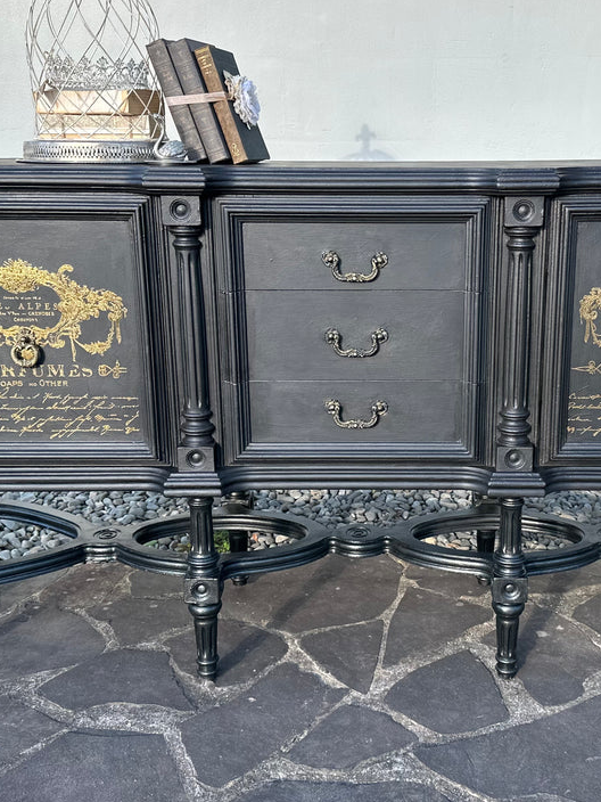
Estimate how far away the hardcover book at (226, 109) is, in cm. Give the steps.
Opposite edges: (209, 45), (251, 163)
Actual size: about 34.4 cm
Apparent size = sqrt((251 - 209)^2 + (163 - 45)^2) = 125 px
Focal length: about 850 px
Depth = focal length * actual size / apparent size = 850 * 34.4 / 125 = 233.9 cm
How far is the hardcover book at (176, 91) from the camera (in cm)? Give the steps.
Opposite edges: (154, 40), (197, 162)
Actual size: about 35.5 cm
Apparent size = sqrt((197 - 154)^2 + (162 - 40)^2) = 129 px
Depth = focal length * actual size / apparent size = 850 * 35.5 / 129 = 233.9 cm
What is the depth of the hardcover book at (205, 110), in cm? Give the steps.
Opposite edges: (186, 39), (219, 162)
Actual size: about 34.7 cm
Apparent size = sqrt((219 - 186)^2 + (162 - 39)^2) = 127 px
Depth = focal length * actual size / apparent size = 850 * 34.7 / 127 = 232.2 cm
